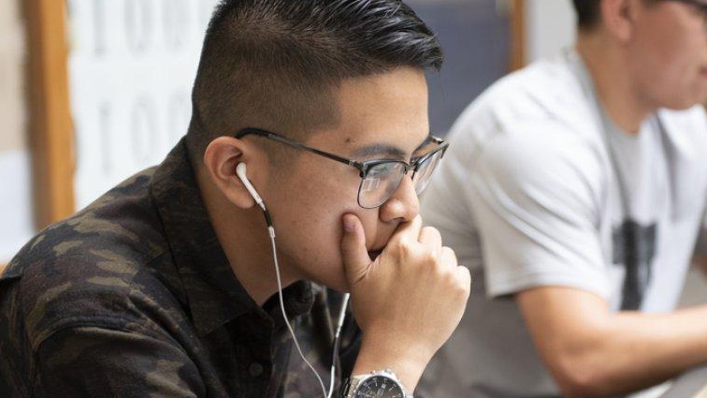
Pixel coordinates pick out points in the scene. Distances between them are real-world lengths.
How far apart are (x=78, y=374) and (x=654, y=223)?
1313 mm

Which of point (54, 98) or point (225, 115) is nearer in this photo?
point (225, 115)

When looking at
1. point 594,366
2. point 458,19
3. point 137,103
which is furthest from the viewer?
point 458,19

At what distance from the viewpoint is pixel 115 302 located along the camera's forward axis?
3.45 ft

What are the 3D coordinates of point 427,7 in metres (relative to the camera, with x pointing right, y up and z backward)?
(0.23, 0.60, -3.87)

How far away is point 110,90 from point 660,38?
110 cm

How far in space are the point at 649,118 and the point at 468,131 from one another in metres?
0.40

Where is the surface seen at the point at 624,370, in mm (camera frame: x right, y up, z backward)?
(390, -246, -1740)

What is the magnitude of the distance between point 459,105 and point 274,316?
288 centimetres

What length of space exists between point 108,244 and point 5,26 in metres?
1.26

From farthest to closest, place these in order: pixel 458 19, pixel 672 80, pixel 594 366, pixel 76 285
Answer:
pixel 458 19
pixel 672 80
pixel 594 366
pixel 76 285

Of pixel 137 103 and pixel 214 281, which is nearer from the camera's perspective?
pixel 214 281

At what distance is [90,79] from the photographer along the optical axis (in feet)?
8.02

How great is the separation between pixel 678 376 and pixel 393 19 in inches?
34.5

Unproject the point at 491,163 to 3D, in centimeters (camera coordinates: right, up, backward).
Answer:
(21, 6, -189)

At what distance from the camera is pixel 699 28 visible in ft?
6.73

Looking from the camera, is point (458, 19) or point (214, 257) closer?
point (214, 257)

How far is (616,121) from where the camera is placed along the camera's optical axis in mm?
2084

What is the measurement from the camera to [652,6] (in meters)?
2.06

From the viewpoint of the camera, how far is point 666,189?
2.13m

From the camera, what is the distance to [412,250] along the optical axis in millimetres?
1199

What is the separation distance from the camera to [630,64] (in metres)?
2.07

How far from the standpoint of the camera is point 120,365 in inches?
40.3
